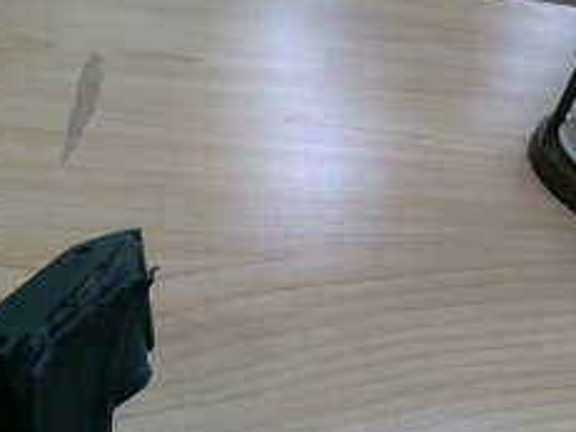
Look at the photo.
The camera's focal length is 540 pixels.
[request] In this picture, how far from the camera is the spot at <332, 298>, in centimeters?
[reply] Roughly 18.1 centimeters
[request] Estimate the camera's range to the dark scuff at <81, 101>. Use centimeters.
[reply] Roughly 24.8 centimeters
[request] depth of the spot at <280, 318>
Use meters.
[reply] Roughly 0.171 meters
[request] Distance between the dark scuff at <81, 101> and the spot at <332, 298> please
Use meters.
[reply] Roughly 0.147 meters
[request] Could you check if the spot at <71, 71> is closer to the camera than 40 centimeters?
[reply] Yes
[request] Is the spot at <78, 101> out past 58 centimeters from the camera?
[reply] No
